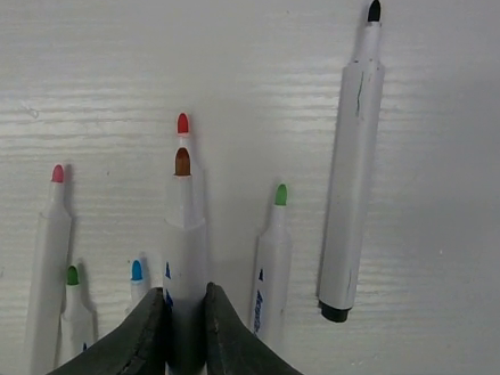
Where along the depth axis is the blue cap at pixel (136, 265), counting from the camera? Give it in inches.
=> The depth is 6.9 inches.
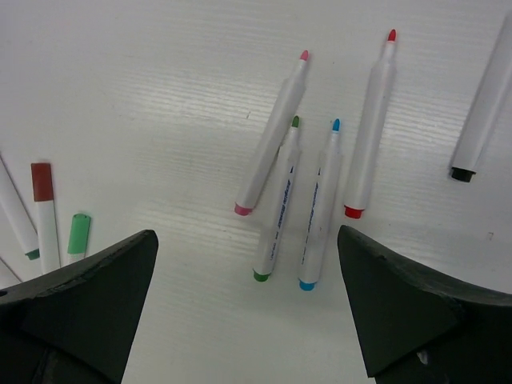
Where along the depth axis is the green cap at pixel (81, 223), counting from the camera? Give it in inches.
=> The depth is 9.7 inches.
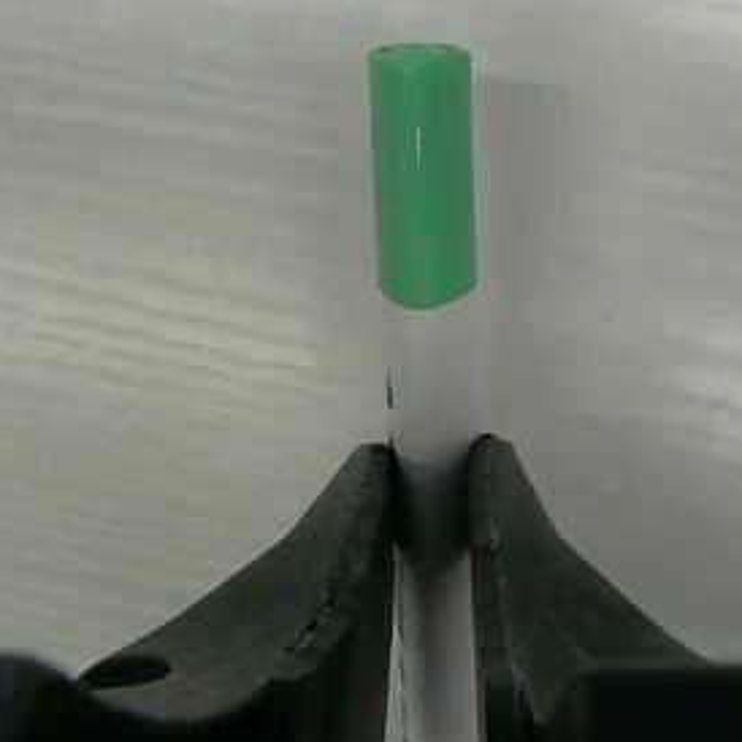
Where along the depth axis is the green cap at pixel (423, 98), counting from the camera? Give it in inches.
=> The depth is 4.7 inches.
